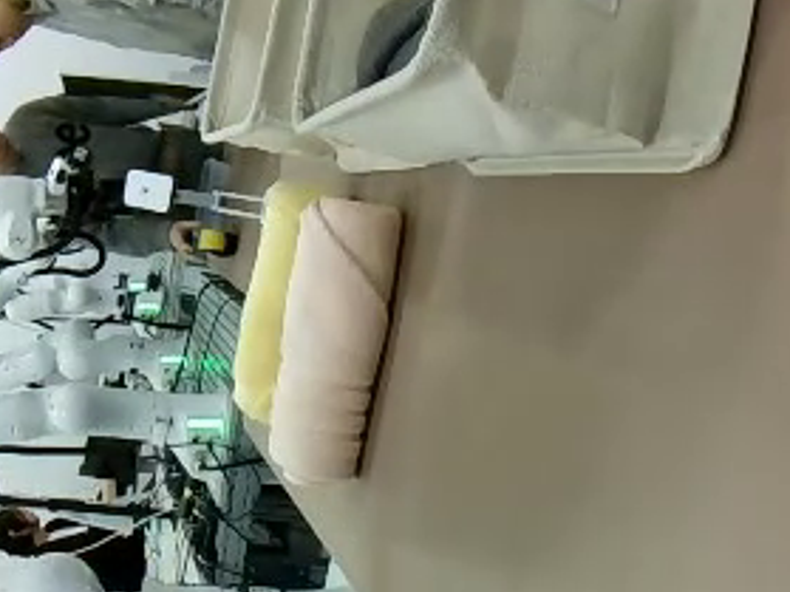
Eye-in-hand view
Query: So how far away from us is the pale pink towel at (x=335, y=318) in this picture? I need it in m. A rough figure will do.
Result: about 0.73 m
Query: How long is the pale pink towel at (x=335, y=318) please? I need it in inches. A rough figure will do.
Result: about 8 in
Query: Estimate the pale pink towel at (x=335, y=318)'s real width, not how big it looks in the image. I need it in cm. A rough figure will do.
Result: about 7 cm
